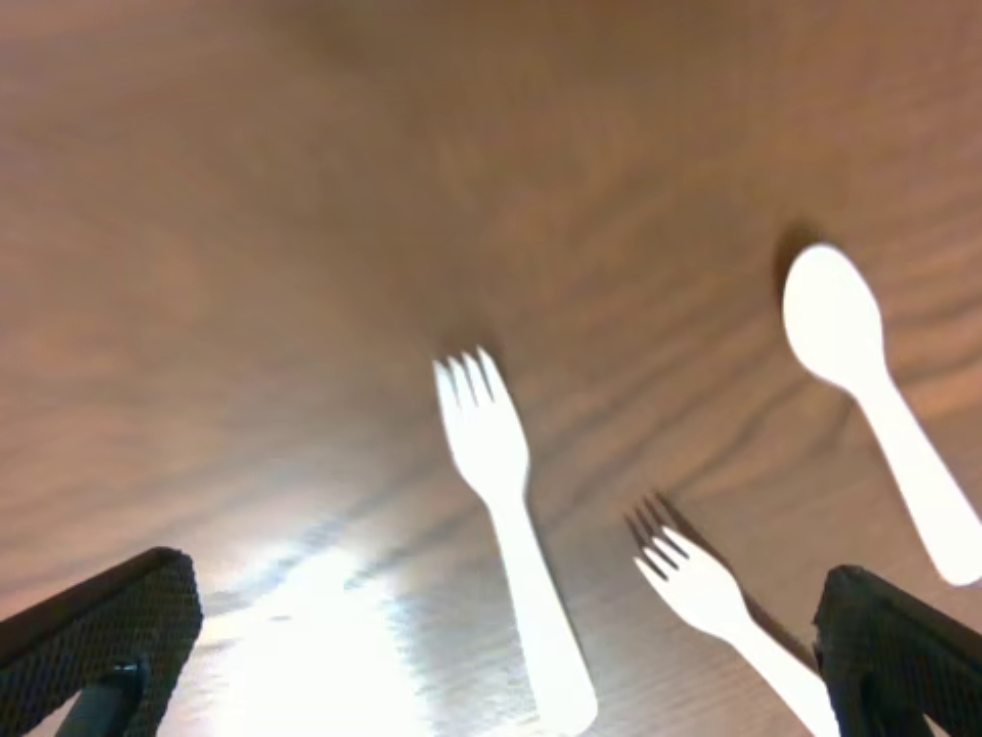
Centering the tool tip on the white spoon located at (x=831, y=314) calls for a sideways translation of 13 centimeters right.
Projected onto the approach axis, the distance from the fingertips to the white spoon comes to 17 centimeters.
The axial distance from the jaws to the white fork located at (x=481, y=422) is 15 centimeters.
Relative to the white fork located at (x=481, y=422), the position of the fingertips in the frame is lower.
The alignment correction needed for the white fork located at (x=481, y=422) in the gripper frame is 1 centimeter left and 5 centimeters down.
